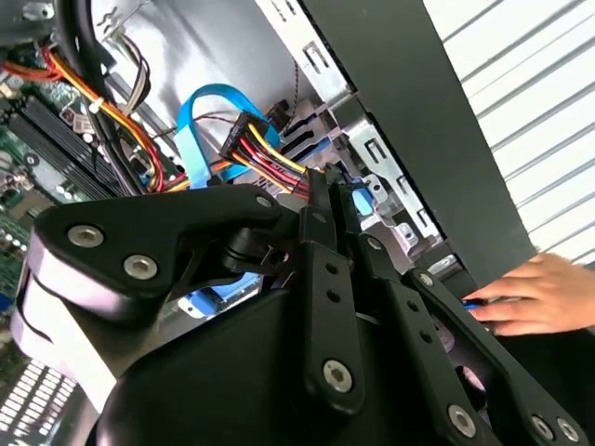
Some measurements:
Operator: Is the gap between the camera and the spot at (452, 31) smaller than 38cm? Return a boolean.
Robot: True
Operator: Work out how far the spot at (242, 107) is from the spot at (502, 208).
Robot: 14.3cm
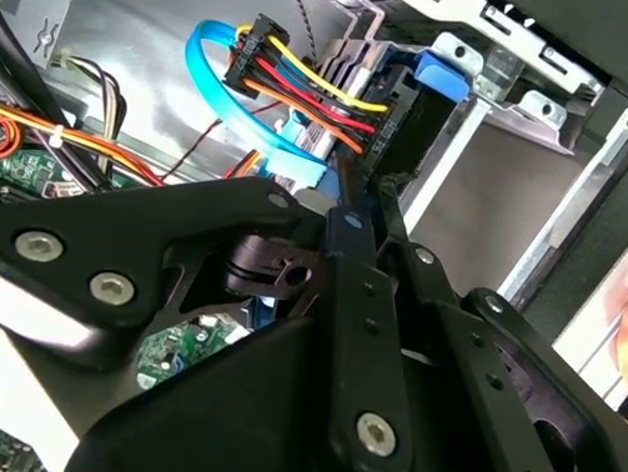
Operator: Is the gap between the camera and the spot at (111, 352) smaller than 5.5cm? Return a boolean.
Robot: False
Operator: Work out how far the spot at (236, 247) is from the spot at (481, 305).
Robot: 5.7cm
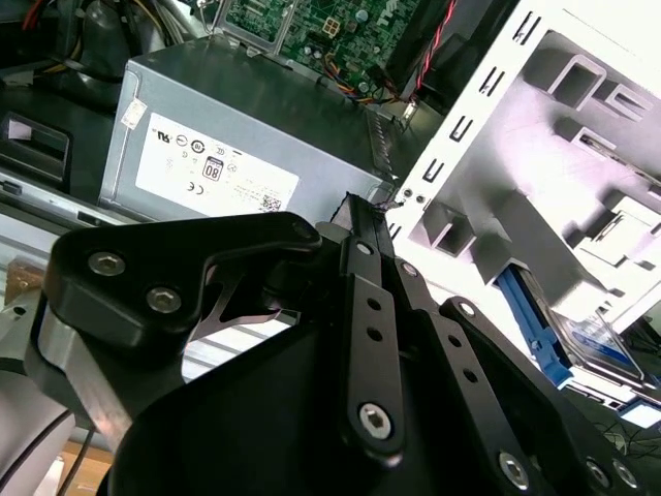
Operator: Is the gap between the camera and the spot at (633, 223) smaller than 60cm? Return a boolean.
Robot: True
Operator: Work out how far the spot at (169, 373) is from the spot at (511, 149).
Robot: 35.2cm
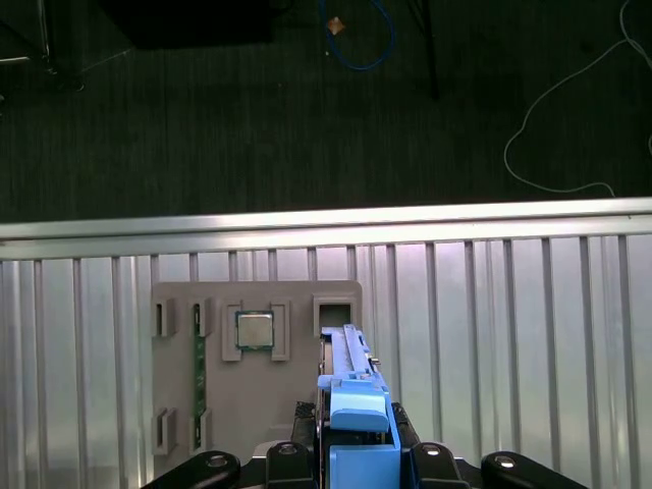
Operator: Is the gap between the camera and the spot at (78, 203) smaller than 70cm? Return a boolean.
Robot: False
Operator: Work out how far the spot at (625, 137) is from the spot at (78, 203).
Robot: 170.2cm
